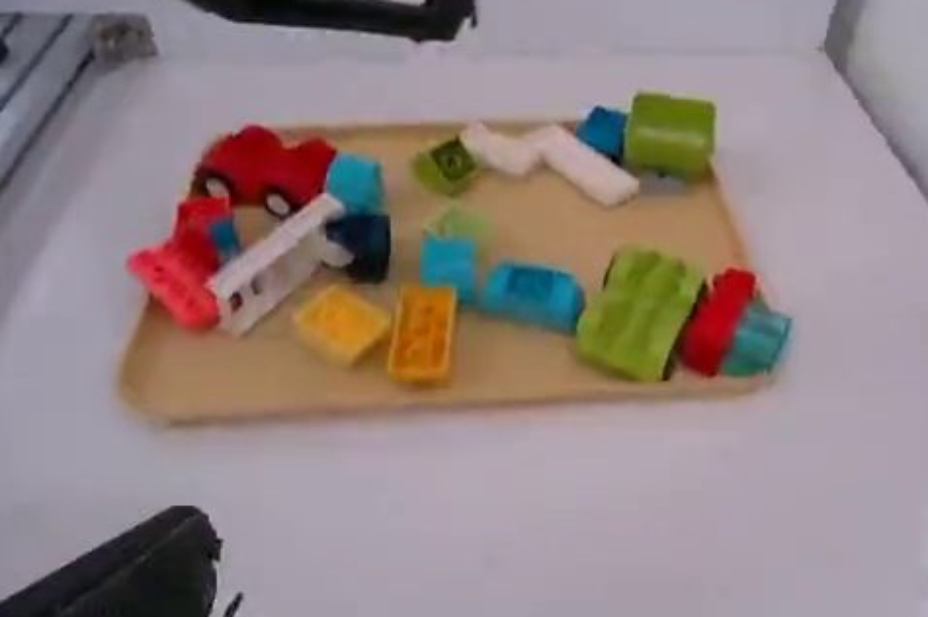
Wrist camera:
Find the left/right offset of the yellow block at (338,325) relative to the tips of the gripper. Left by 5.5 inches.
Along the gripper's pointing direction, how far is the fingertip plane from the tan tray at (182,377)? 11.3 inches.
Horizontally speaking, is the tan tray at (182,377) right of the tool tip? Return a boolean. False
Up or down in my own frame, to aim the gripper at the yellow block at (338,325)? Down.
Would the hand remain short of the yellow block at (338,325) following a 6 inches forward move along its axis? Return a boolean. True
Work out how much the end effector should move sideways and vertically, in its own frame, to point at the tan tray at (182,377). Left by 8.9 inches, then down by 6.8 inches.
